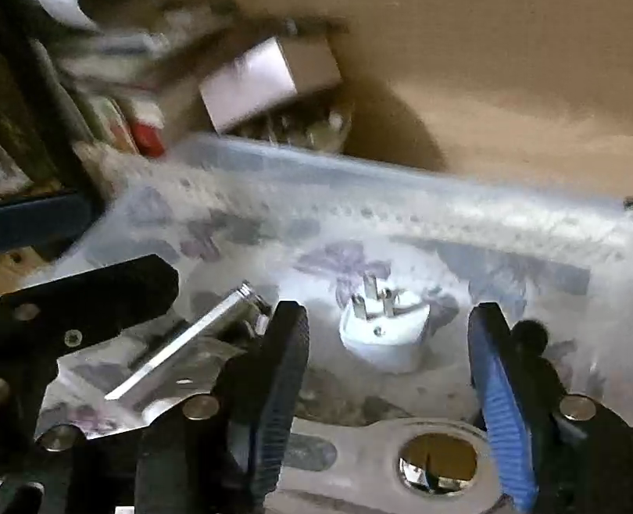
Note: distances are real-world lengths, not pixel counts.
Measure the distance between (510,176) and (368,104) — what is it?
0.12 meters

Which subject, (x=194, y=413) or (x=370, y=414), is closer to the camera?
(x=194, y=413)

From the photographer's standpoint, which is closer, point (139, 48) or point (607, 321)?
point (607, 321)

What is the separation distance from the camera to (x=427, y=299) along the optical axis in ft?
0.84

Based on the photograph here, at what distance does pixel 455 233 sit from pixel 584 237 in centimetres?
7.9

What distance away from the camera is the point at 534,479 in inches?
2.52

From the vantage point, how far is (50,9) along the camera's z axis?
25.1 centimetres

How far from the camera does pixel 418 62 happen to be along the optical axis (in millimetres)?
305

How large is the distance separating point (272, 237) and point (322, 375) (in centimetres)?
10.6

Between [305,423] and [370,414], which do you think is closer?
[305,423]

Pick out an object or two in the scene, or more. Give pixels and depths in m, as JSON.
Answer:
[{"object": "adapter", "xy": [383, 328], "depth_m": 0.215}]

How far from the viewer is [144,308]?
0.13 meters

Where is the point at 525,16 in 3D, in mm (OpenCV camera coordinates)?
(125, -146, 248)

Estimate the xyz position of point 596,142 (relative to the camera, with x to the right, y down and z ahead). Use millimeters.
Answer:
(191, -76, 284)

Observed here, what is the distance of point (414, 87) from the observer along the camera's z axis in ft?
1.05

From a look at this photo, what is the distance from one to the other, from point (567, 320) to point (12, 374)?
242 mm

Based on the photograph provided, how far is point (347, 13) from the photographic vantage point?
0.985 feet

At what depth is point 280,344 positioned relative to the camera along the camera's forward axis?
0.10m
